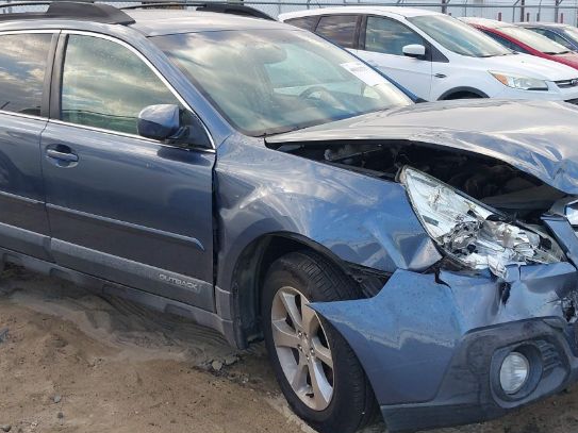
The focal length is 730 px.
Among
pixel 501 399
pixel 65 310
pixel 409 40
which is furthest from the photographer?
pixel 409 40

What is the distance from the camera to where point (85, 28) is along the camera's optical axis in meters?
3.94

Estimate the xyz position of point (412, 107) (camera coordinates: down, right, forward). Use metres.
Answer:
(-0.57, 0.64, 3.77)

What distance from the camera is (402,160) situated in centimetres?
318

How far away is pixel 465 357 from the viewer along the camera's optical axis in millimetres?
2529

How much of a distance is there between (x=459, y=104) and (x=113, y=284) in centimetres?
203

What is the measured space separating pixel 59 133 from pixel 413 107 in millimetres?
1877

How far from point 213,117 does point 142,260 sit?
0.80m

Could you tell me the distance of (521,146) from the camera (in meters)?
2.89

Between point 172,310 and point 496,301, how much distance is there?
164 cm

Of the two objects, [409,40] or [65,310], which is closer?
[65,310]

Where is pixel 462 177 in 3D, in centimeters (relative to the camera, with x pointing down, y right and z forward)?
(-17, 76, 318)

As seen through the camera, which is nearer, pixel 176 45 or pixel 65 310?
pixel 176 45

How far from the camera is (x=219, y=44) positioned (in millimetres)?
3865

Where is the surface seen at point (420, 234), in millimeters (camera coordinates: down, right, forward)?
(66, 485, 2666)

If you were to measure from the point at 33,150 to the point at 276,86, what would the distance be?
1.38 meters

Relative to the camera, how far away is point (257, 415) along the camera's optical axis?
3313mm

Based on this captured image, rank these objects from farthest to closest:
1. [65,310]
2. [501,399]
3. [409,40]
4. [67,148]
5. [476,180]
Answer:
[409,40], [65,310], [67,148], [476,180], [501,399]

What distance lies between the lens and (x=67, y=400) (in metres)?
3.53

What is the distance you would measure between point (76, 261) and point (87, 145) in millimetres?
659

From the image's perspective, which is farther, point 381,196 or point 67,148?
point 67,148

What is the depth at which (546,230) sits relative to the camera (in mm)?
2850

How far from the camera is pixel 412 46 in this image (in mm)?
8372
